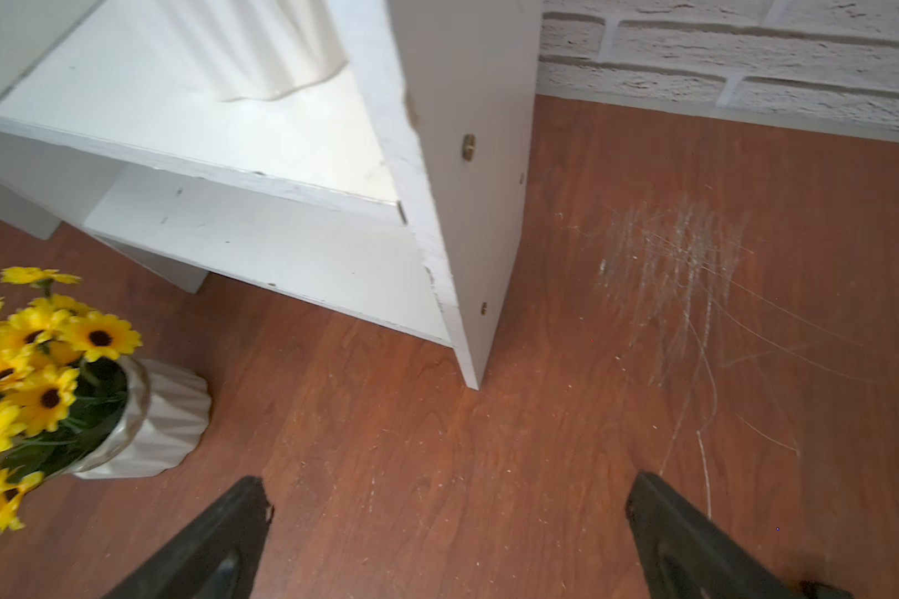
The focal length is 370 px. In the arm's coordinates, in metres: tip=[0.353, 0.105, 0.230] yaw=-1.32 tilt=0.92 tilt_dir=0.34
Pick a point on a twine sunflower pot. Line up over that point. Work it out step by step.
Twine sunflower pot: at (154, 438)
Where the gripper would land: (487, 489)
Gap right in the image ~ -0.260 m
Gap up in the image ~ 0.030 m
Image right, in the arm's axes = (cos(yaw), sin(yaw)) = (cos(-1.32), sin(-1.32)) = (0.248, -0.969)
Image up, in the arm's axes = (-sin(yaw), cos(yaw)) = (0.969, 0.248)
Move = gap right * image right + gap up * image up = -0.260 * (0.248, -0.969) + 0.030 * (0.969, 0.248) = (-0.035, 0.259) m
Target = tip + move = (0.353, 0.105) + (-0.035, 0.259) = (0.318, 0.364) m
Length of the move = sqrt((-0.035)**2 + 0.259**2) = 0.261 m
Lined up before moving (within 0.02 m)? 0.261 >= 0.02, so no
